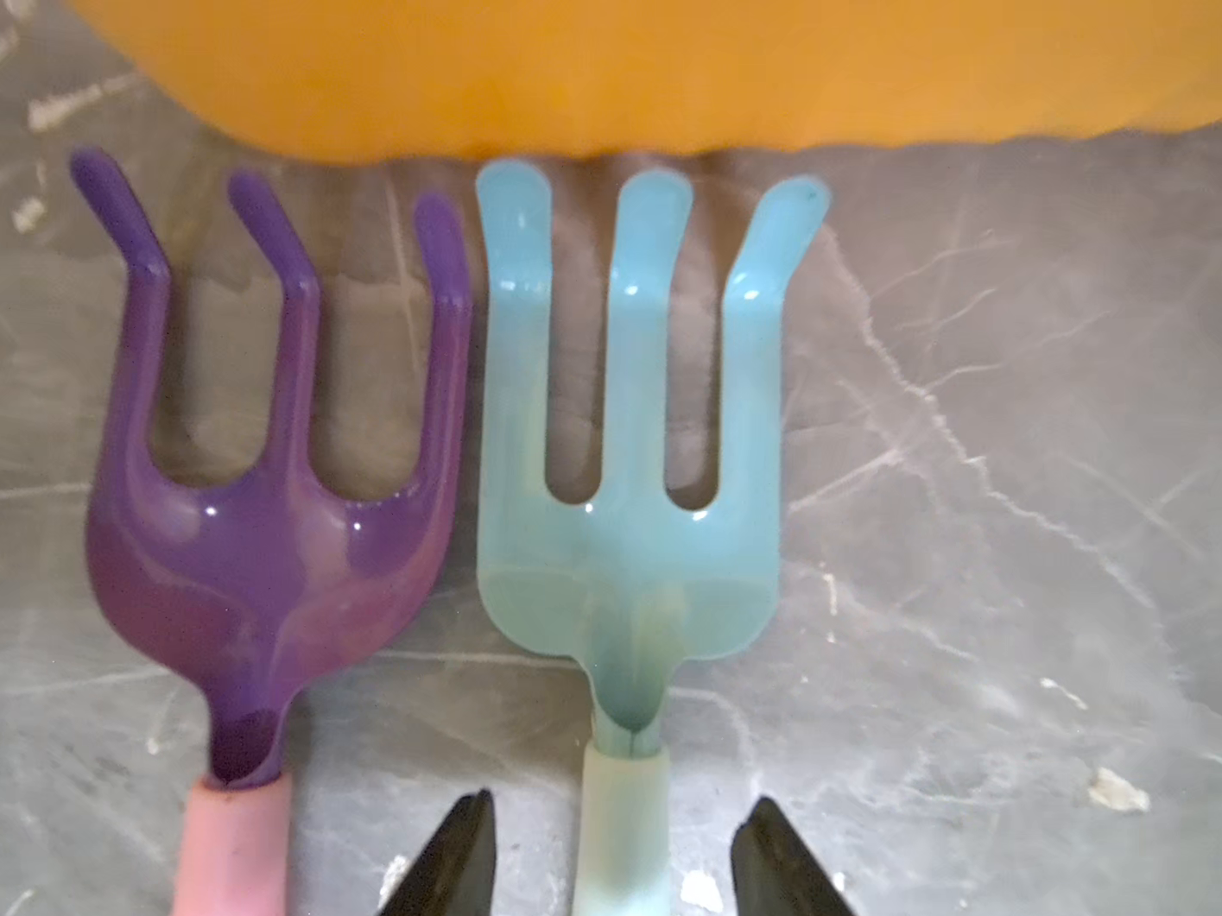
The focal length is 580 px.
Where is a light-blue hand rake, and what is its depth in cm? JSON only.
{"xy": [637, 584], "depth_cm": 12.4}
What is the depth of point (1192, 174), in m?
0.14
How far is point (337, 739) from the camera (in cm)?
12.6
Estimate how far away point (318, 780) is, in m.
0.12
